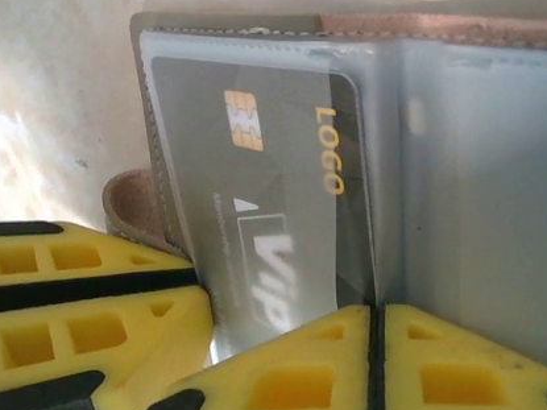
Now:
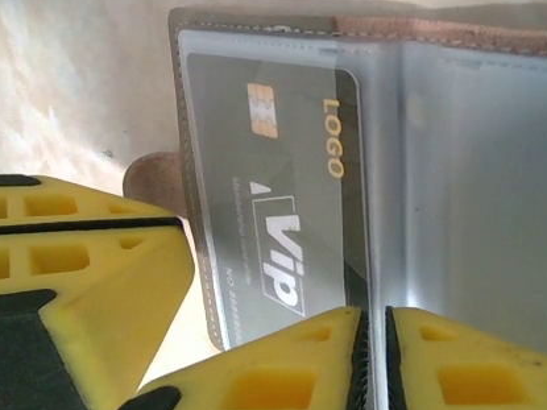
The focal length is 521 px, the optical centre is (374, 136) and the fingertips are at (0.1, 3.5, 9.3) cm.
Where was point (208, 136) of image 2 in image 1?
[183, 149]
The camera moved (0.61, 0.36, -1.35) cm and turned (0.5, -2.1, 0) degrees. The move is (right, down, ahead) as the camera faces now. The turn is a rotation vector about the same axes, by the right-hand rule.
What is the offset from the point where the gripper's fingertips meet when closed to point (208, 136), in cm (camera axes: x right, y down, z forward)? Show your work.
Match in image 1: (183, 149)
Lens distortion: small
Without the rotation = (183, 149) rotated by (-0.5, 2.1, 0) degrees = (204, 153)
Parallax in y = 153 - 136 = 17 px
Pixels from centre = 153 - 136 = 17 px
Depth = (focal length · move down - pixels from centre · move ahead) / parallax = (521 · 0.36 - 17 · (-1.35)) / 17 = (187.56 - (-22.95)) / 17 = 210.51 / 17 = 12.4 cm
Right of the camera = (x - centre x) · depth / focal length = (208 - 374) · 12.4 / 521 = -4.0 cm
Down from the camera = (y - centre y) · depth / focal length = (136 - 136) · 12.4 / 521 = 0.0 cm
From the fingertips = (right, down, depth) - fingertips = (-4.0, 0.0, 12.4) - (0.1, 3.5, 9.3) = (-4.1, -3.5, 3.1) cm
If I closed now, would that point be between the fingertips? no
